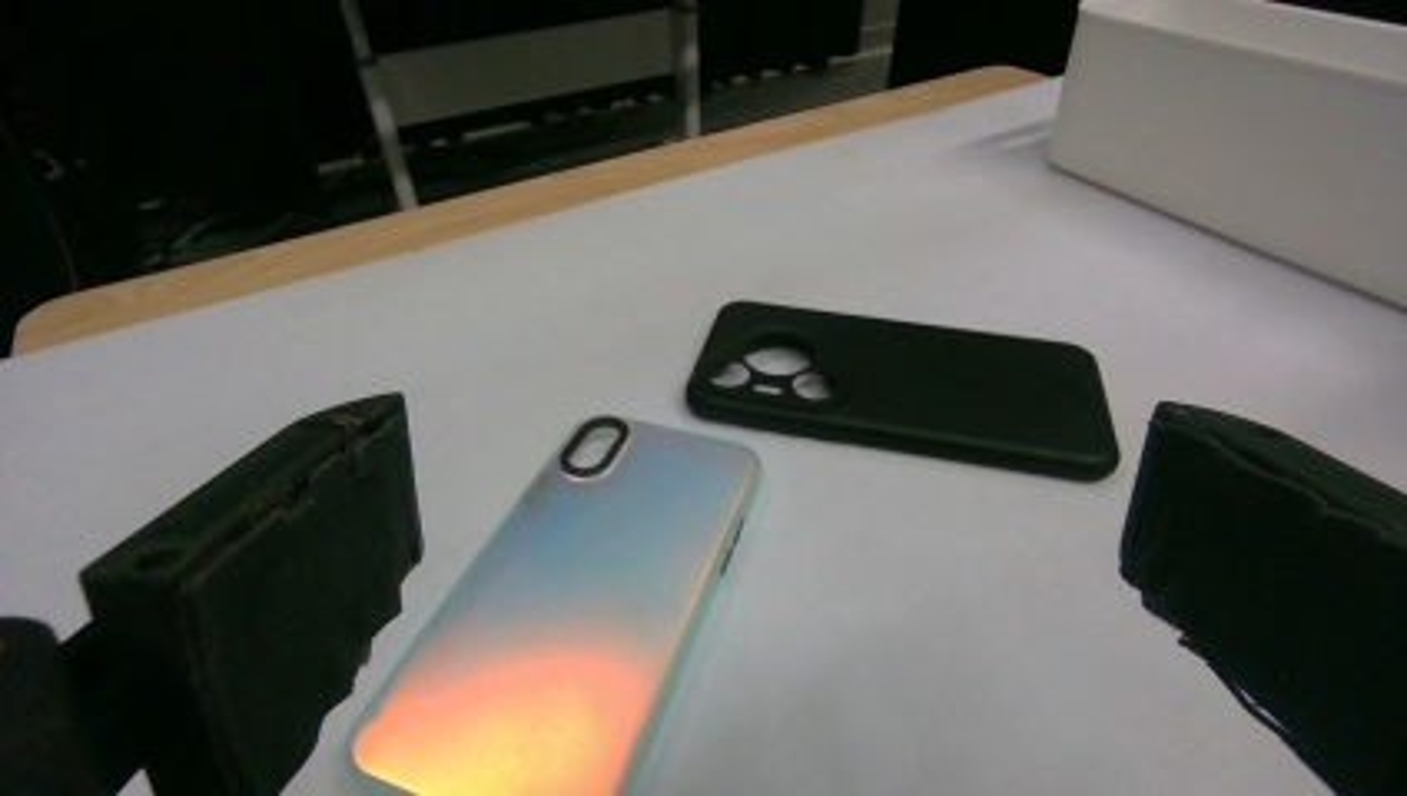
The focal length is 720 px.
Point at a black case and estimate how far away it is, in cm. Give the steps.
Location: (904, 386)
Edges: (702, 353), (1109, 418)
Apparent size = √((1109 - 702)² + (418 - 353)²) = 412 px
True size ≈ 16.1 cm
Depth = focal length · true size / apparent size = 720 · 16.1 / 412 = 28.1 cm
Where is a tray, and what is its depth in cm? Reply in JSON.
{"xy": [1246, 134], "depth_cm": 36.5}
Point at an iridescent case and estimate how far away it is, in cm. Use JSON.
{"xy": [582, 631], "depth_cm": 21.3}
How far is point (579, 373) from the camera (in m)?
0.316
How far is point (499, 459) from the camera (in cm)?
27.7
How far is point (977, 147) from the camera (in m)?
0.500
